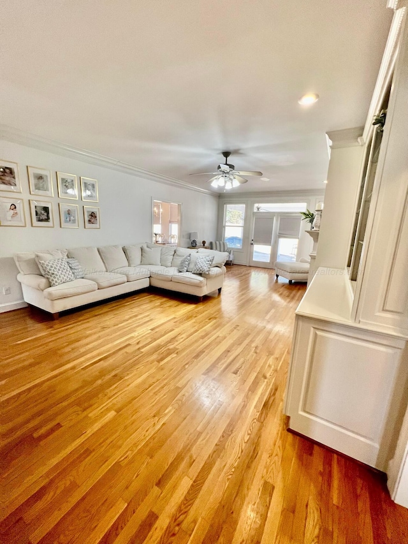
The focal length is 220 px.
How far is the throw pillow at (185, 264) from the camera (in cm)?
471.1
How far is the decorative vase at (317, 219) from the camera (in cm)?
357.4
